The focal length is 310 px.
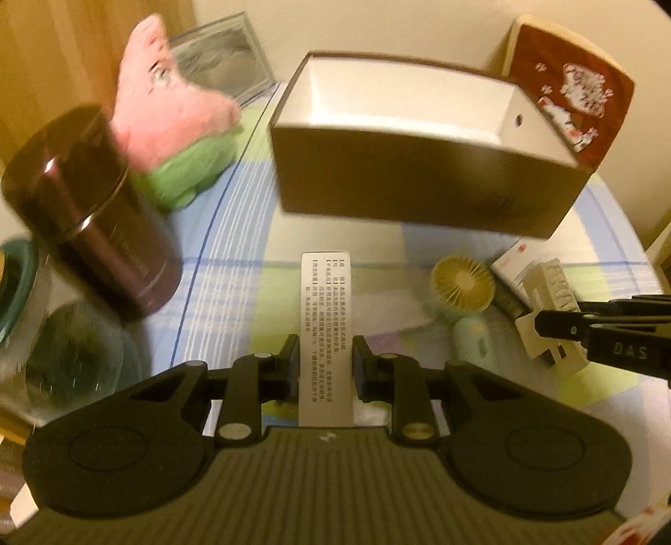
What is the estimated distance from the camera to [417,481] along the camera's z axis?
45mm

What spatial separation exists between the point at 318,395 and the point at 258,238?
9.24 inches

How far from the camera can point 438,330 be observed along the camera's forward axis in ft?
0.886

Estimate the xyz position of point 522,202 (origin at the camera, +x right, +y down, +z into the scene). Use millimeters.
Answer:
(211, -69, 286)

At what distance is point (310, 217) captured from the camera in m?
0.350

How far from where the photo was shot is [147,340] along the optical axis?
0.866 ft

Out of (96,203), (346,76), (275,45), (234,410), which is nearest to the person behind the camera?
(234,410)

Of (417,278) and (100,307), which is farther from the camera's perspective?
(417,278)

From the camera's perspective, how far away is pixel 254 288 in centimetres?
29.9

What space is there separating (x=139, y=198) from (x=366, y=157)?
0.203m

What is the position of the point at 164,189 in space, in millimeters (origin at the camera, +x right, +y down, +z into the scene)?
(-181, -85, 309)

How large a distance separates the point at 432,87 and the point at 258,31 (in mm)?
357

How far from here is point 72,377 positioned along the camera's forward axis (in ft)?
0.462

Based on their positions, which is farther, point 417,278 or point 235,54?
point 235,54

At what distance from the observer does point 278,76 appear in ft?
1.857

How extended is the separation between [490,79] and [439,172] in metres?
0.274

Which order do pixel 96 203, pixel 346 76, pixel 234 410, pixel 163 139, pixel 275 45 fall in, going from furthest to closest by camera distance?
pixel 275 45 → pixel 346 76 → pixel 163 139 → pixel 96 203 → pixel 234 410

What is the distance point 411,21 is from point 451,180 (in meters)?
0.430

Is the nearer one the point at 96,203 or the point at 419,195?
the point at 96,203

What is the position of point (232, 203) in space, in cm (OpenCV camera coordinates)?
(-11.5, -7.6, 36.4)

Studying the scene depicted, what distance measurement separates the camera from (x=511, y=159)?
244 millimetres

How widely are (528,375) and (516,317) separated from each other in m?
0.058

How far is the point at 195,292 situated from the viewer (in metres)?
0.295
